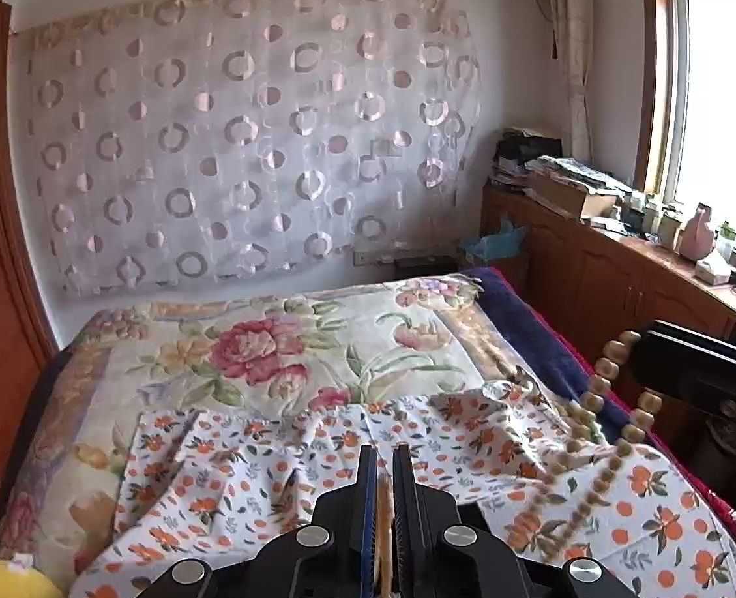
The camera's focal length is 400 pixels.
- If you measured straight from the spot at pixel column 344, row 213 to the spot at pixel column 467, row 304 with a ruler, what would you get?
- It's about 97 cm.
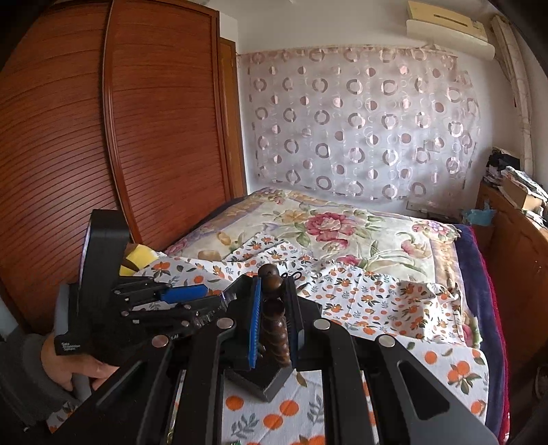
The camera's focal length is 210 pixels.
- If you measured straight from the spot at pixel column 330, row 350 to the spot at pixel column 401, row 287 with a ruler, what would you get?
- It's about 74 cm.
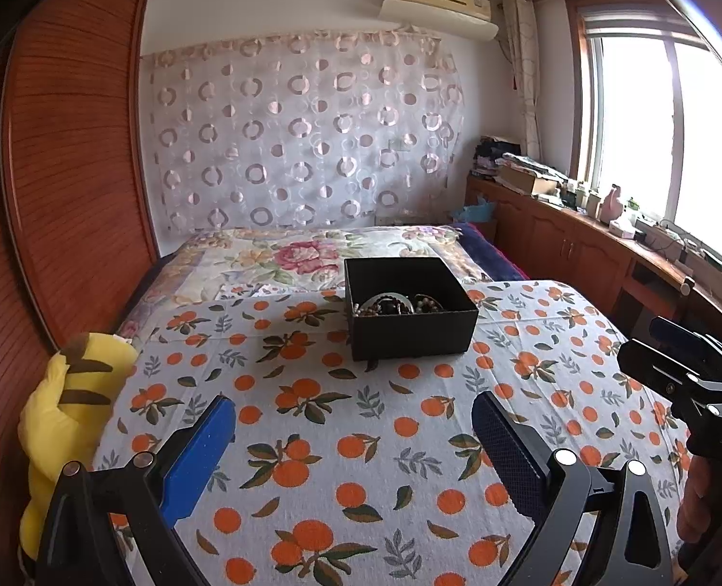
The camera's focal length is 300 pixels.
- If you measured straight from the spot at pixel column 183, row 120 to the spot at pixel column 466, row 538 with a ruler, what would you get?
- It's about 237 cm.
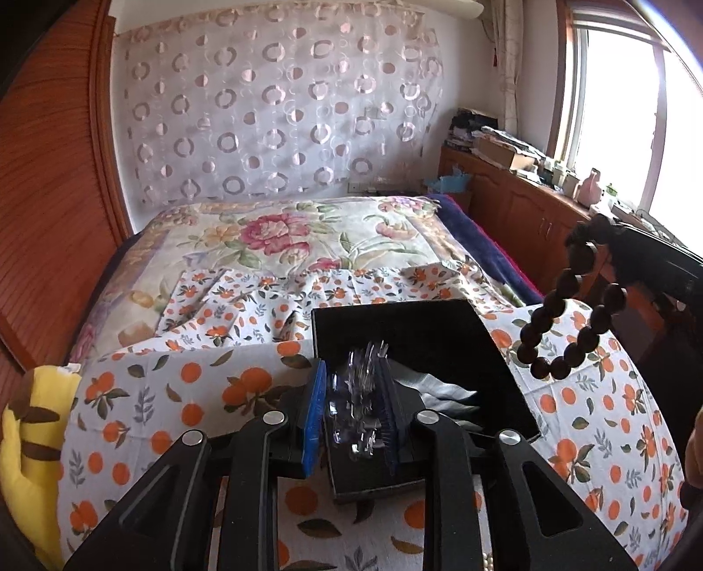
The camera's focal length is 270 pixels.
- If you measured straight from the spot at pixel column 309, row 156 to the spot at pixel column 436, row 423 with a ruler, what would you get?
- It's about 196 cm.
